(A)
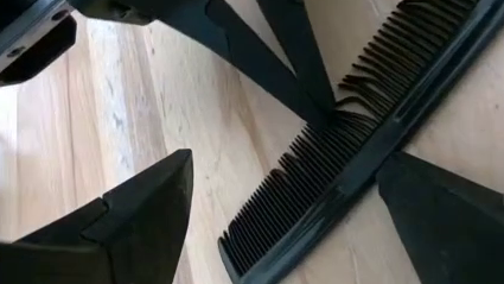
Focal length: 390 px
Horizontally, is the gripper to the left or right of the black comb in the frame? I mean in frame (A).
left
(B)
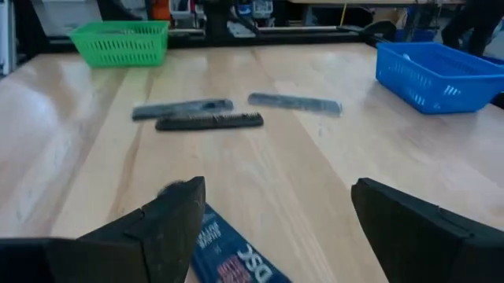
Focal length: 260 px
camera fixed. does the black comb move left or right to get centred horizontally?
right
